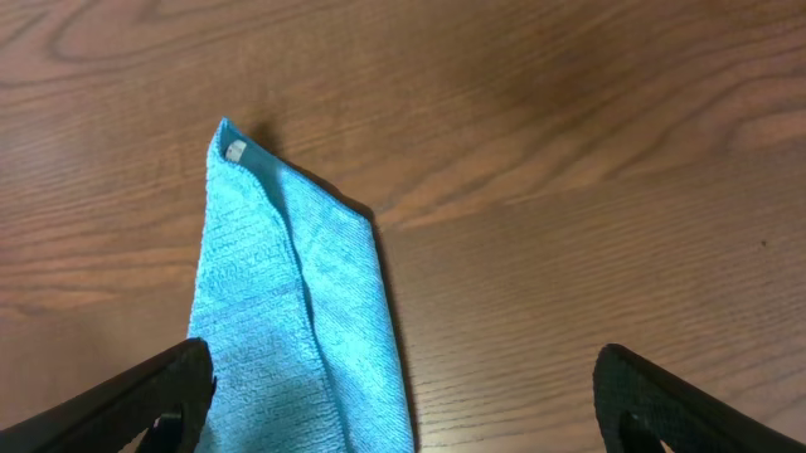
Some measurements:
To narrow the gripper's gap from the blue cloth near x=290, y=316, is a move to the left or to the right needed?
left
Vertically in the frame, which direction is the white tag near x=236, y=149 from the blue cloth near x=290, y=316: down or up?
up
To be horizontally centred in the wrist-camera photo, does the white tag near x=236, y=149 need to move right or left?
right
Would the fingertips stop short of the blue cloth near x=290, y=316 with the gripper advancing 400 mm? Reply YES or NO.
NO.
